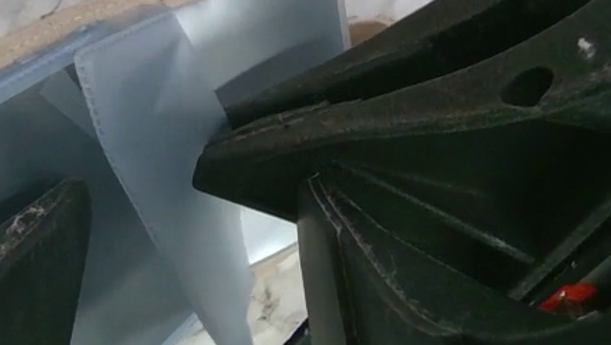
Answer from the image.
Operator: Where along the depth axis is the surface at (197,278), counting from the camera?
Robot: 18.3 cm
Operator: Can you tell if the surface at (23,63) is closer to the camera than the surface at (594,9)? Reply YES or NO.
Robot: NO
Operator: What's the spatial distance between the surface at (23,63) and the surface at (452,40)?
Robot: 9.7 cm
